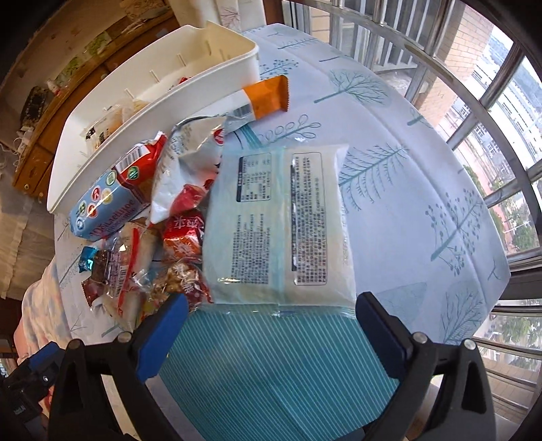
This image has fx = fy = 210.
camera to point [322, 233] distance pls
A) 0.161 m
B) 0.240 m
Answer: A) 0.161 m
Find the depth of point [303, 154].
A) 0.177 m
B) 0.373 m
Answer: A) 0.177 m
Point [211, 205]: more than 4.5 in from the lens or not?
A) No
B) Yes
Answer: B) Yes
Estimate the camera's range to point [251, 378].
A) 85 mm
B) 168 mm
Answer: B) 168 mm
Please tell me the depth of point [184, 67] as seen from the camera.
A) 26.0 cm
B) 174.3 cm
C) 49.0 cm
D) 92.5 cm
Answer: A) 26.0 cm
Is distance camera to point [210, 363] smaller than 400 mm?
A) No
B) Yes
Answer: B) Yes
